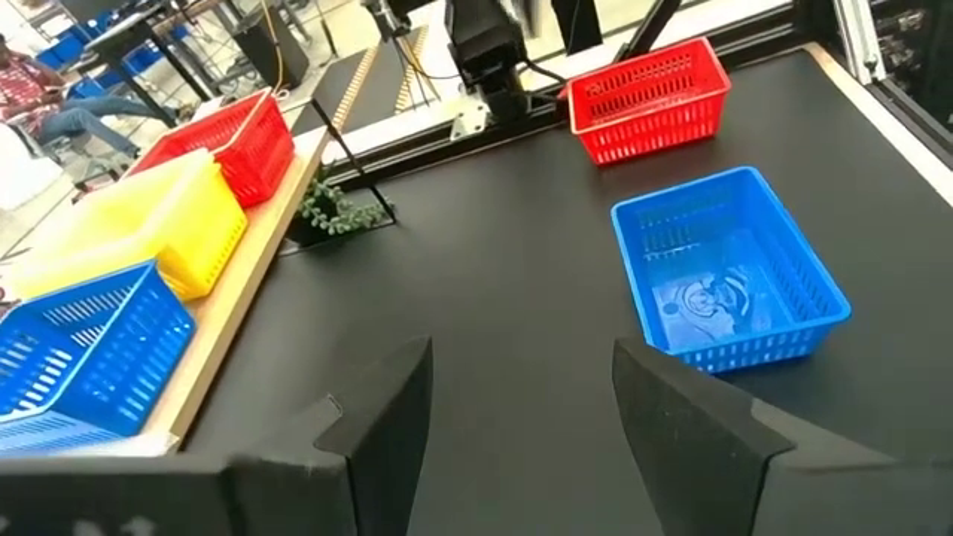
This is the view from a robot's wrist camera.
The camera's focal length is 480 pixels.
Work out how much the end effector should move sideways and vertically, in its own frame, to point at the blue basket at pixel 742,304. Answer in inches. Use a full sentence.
The in-plane displacement from the gripper axis to the blue basket at pixel 742,304 amounts to 7.4 in right and 3.6 in down.

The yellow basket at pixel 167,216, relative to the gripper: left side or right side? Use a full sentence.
For alignment with the yellow basket at pixel 167,216, the direction of travel is left.

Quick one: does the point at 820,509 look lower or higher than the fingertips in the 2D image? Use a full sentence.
In the 2D image, the point at 820,509 appears lower than the fingertips.

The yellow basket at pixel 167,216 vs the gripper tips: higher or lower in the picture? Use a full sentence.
The yellow basket at pixel 167,216 is higher in the picture.

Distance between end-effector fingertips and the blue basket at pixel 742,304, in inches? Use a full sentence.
The Euclidean distance from the gripper fingertips to the blue basket at pixel 742,304 is 12.4 in.

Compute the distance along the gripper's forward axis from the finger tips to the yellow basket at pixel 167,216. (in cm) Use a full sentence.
The yellow basket at pixel 167,216 lies ahead of the gripper tips, along the gripper axis, by 24.7 cm.

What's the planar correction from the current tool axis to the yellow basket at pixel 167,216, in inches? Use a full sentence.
The in-plane displacement from the gripper axis to the yellow basket at pixel 167,216 amounts to 9.5 in left and 1.0 in down.

